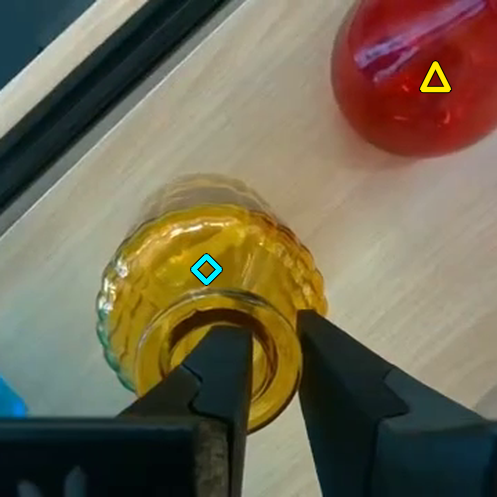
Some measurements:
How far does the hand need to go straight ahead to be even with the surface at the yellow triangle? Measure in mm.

48

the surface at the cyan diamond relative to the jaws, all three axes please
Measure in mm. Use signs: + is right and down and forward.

[-17, -16, 0]

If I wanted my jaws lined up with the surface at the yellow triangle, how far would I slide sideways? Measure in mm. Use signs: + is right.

50

